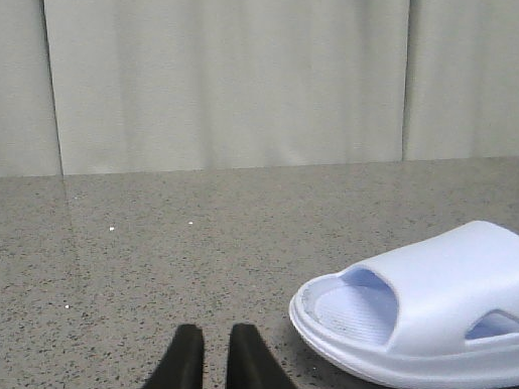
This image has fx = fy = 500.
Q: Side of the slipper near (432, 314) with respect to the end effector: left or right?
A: right
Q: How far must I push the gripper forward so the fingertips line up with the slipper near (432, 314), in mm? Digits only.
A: 104
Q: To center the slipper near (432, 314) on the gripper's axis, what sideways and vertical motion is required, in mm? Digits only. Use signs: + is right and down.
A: 102, 52
